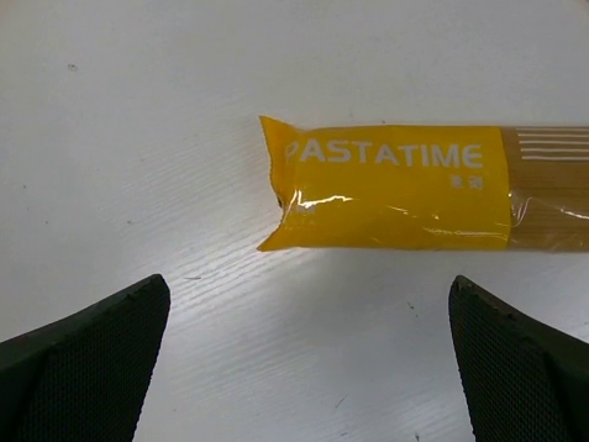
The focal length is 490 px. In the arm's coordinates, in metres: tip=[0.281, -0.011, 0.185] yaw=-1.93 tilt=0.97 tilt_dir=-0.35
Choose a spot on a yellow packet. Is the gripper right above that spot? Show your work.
Yellow packet: pixel (567, 188)
Going straight down, the gripper lands at: (321, 277)
Offset right in the picture ≈ 0.154 m
Offset up in the picture ≈ 0.057 m
Picture right, in the arm's axes = (cos(yaw), sin(yaw)) = (cos(-1.93), sin(-1.93)) = (-0.352, -0.936)
Picture up, in the arm's axes = (-sin(yaw), cos(yaw)) = (0.936, -0.352)
Move = offset right × picture right + offset up × picture up = 0.154 × (-0.352, -0.936) + 0.057 × (0.936, -0.352) = (-0.001, -0.164) m
Goal = tip + move = (0.281, -0.011) + (-0.001, -0.164) = (0.280, -0.175) m
Length of the move = √((-0.001)² + (-0.164)²) = 0.164 m
Lined up (within 0.02 m)? 0.164 ≥ 0.02, so no
